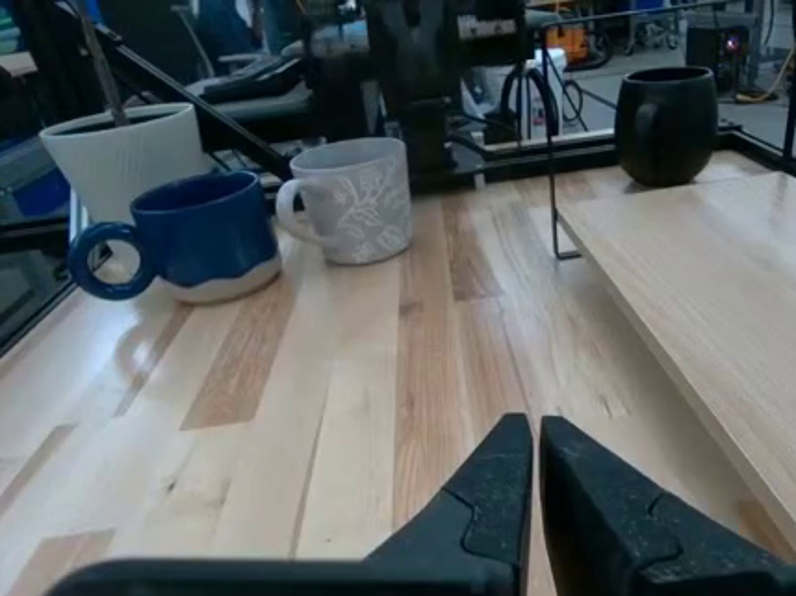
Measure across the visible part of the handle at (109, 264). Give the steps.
Actual size ~ 6.6 cm
Edges: (91, 226), (126, 298)
Apparent size = sqrt((126 - 91)**2 + (298 - 226)**2) = 80 px
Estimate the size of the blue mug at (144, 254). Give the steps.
Actual size ~ 17.0 cm
Edges: (70, 273), (270, 223)
Apparent size = sqrt((270 - 70)**2 + (273 - 223)**2) = 206 px
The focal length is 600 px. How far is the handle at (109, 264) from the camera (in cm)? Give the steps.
Depth = focal length * actual size / apparent size = 600 * 6.6 / 80 = 49.5 cm
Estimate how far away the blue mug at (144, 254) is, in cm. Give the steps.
Depth = focal length * actual size / apparent size = 600 * 17.0 / 206 = 49.5 cm
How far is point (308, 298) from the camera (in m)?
0.527
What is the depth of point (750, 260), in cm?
38.7
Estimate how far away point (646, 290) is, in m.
0.365
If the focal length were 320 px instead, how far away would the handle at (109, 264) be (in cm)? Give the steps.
Depth = focal length * actual size / apparent size = 320 * 6.6 / 80 = 26.4 cm
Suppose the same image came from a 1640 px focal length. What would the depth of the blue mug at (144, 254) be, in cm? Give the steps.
Depth = focal length * actual size / apparent size = 1640 * 17.0 / 206 = 135.3 cm
